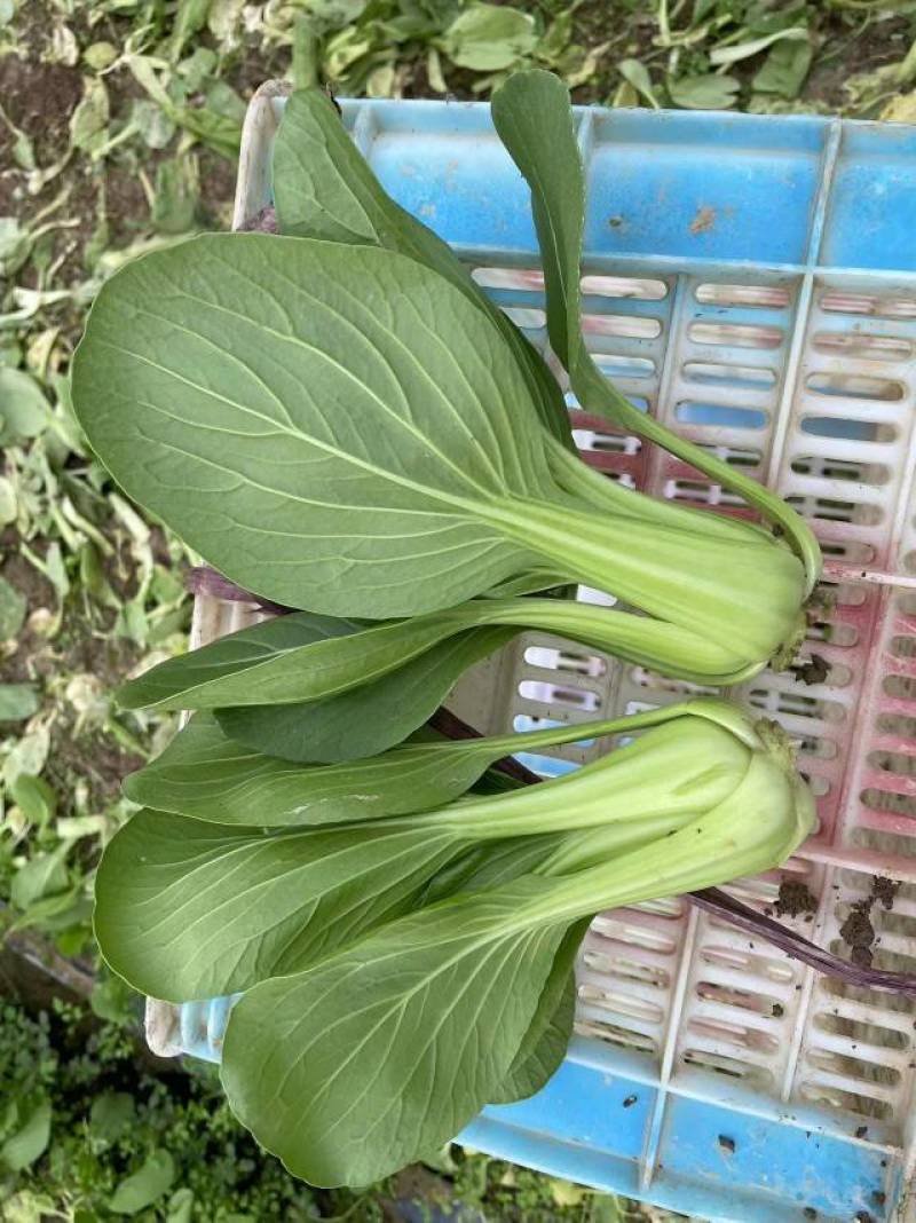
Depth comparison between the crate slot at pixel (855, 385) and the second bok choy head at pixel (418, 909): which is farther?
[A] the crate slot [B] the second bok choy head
A
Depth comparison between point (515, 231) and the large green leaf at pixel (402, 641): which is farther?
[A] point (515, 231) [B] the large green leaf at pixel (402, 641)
A
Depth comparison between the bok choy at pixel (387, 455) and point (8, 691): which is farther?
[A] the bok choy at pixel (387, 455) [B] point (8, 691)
B
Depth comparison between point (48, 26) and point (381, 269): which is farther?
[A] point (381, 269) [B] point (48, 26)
B
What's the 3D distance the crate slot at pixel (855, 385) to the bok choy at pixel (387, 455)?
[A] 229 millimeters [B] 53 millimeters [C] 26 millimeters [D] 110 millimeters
A
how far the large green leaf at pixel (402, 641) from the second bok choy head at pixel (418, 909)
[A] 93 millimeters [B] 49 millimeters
A
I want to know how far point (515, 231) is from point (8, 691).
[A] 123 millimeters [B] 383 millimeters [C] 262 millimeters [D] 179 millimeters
B
